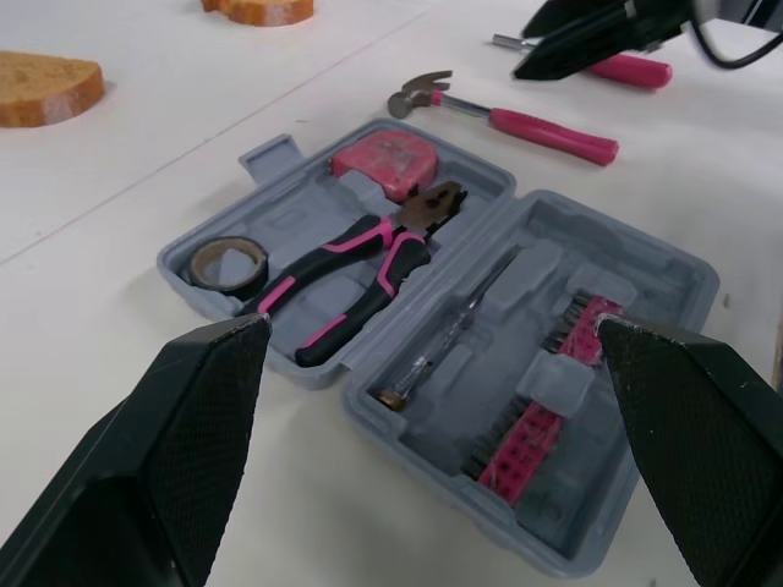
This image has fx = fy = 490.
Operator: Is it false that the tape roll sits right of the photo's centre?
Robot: yes
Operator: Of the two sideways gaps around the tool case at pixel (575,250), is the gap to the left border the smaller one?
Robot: no
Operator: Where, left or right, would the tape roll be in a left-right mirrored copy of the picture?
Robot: right
